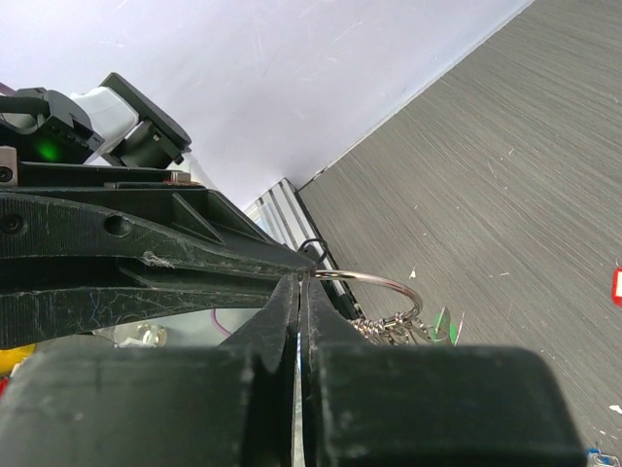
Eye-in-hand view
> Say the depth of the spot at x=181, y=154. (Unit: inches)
20.1
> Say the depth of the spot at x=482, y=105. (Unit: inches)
26.1
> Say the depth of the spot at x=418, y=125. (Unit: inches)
28.6
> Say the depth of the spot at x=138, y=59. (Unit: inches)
24.5
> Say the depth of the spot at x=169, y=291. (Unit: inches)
6.1
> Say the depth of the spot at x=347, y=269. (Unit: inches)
26.1
